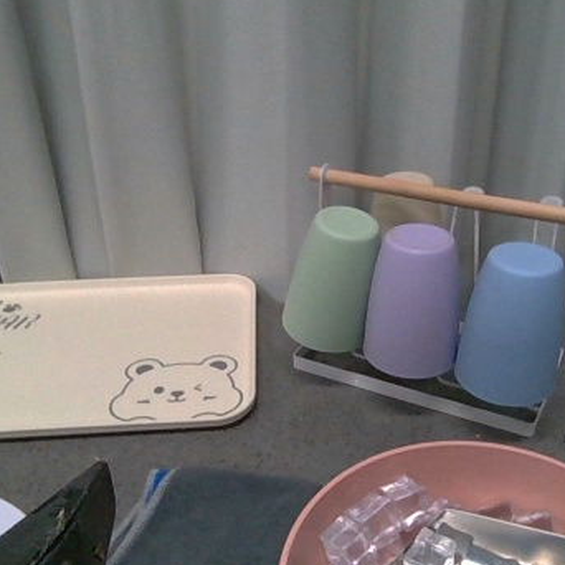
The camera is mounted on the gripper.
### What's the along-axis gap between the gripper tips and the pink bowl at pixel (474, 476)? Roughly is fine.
0.22 meters.

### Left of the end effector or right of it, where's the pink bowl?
Right.

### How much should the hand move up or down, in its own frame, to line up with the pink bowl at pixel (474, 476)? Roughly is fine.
Down by 0.20 meters.

